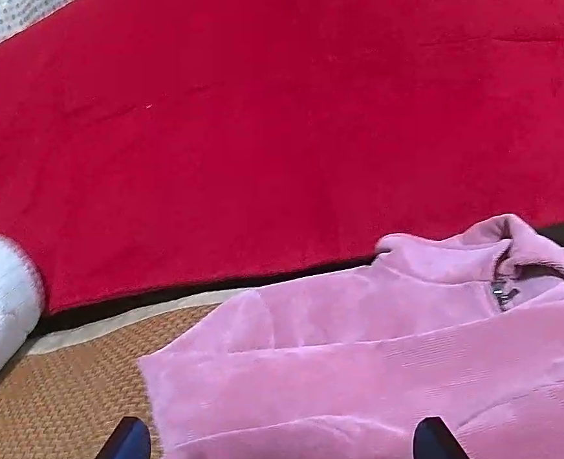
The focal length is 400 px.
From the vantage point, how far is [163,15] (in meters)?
0.622

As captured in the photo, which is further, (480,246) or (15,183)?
(15,183)

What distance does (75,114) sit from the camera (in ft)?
2.001

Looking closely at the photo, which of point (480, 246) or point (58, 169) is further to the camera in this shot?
point (58, 169)

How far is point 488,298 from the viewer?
31.8cm

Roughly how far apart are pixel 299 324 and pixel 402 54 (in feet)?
1.466

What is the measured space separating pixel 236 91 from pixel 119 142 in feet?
0.640

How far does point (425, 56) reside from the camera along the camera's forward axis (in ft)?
1.783

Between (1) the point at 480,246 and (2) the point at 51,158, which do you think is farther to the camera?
(2) the point at 51,158

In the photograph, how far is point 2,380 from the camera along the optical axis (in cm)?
36.8

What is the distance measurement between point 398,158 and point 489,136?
0.146 meters

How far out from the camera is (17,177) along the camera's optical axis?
2.006ft

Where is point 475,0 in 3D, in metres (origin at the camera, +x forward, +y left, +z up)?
(0.546, -0.322, 0.414)

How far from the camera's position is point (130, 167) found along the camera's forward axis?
1.866 feet

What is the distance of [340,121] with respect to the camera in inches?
21.41

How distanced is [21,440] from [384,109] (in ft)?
1.940

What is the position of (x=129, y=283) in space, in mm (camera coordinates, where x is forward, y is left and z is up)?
(520, 211, -69)

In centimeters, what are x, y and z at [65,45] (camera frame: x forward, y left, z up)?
(65.0, 41.9, 39.2)

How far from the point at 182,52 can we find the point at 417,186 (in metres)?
0.422

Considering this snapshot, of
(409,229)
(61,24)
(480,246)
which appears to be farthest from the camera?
(61,24)

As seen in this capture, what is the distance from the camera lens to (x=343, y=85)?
553 mm

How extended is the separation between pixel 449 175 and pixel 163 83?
0.449 metres

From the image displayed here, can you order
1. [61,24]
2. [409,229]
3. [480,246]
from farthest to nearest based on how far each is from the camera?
1. [61,24]
2. [409,229]
3. [480,246]
